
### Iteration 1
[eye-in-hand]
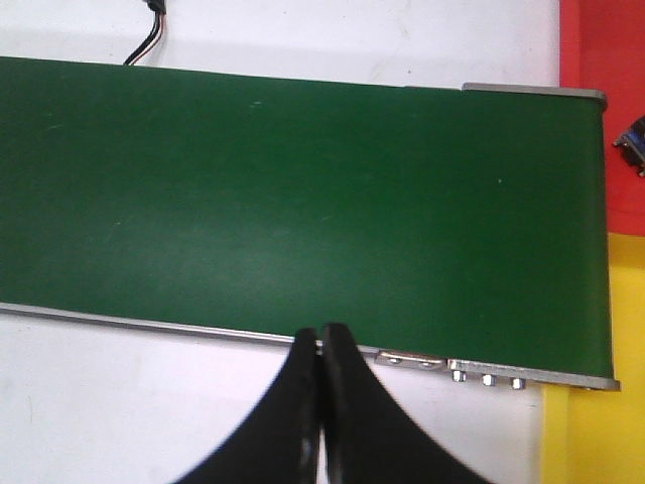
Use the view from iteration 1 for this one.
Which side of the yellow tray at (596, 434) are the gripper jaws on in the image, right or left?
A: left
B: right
A: left

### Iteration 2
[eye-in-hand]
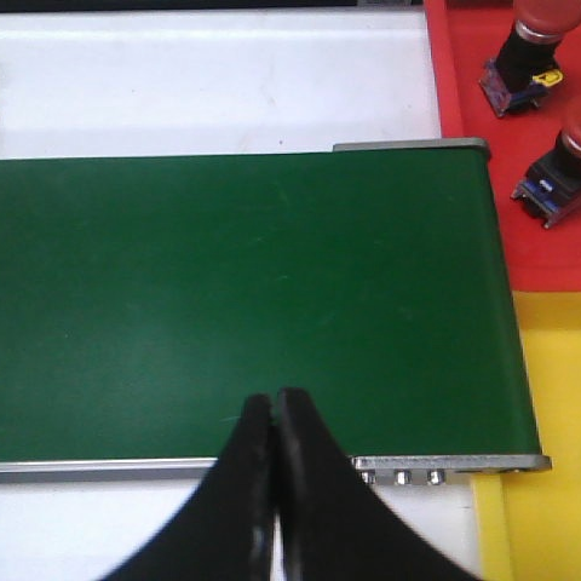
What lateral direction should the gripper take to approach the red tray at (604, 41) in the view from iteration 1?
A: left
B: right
B: right
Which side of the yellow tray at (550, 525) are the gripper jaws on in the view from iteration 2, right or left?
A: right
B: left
B: left
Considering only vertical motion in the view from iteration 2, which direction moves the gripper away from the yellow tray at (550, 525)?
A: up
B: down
A: up
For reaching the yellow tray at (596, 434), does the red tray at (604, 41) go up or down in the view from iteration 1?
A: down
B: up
A: down
